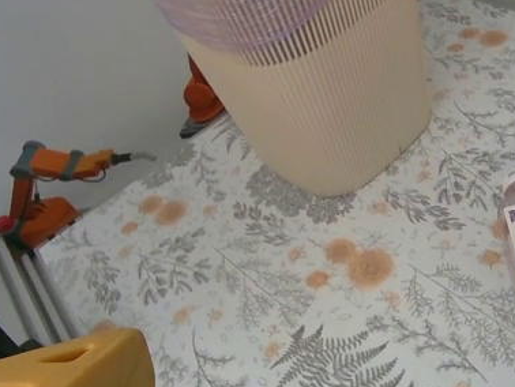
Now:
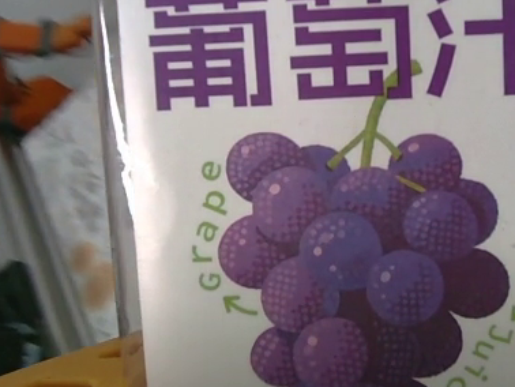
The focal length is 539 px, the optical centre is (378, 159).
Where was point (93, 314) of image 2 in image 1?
hidden
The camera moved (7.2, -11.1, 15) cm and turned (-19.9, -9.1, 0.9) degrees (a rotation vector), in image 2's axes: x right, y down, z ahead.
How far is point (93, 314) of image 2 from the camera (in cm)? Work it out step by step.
Match in image 1: hidden, so can't triangulate
Estimated depth: about 44.7 cm
